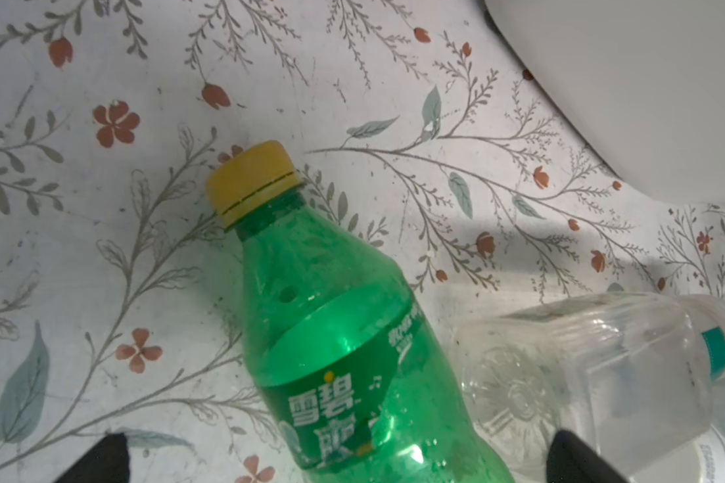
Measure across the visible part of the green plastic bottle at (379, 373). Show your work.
Real size ≈ 5.5 cm
Opposite edges: (279, 427), (436, 343)
Size in pixels = √((436 - 279)² + (427 - 343)²) = 178 px
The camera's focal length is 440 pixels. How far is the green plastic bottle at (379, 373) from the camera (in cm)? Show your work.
Distance from the camera = focal length · real size / size in pixels = 440 · 5.5 / 178 = 13.6 cm
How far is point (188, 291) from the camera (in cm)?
16.9
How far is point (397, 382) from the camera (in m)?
0.129
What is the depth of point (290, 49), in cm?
20.0
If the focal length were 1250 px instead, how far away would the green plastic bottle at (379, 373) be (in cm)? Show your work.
Distance from the camera = focal length · real size / size in pixels = 1250 · 5.5 / 178 = 38.6 cm
